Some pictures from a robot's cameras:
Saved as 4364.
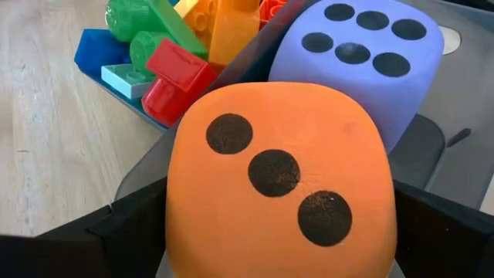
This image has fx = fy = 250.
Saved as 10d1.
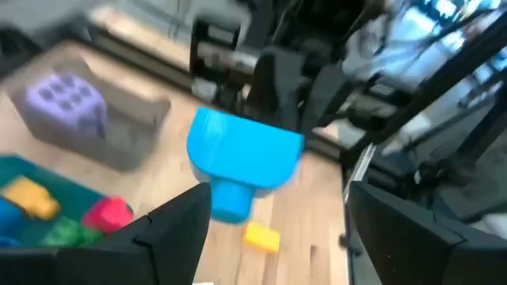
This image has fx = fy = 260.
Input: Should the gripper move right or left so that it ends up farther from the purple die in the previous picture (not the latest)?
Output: Left.
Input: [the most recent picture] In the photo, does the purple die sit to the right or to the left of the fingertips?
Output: Left.
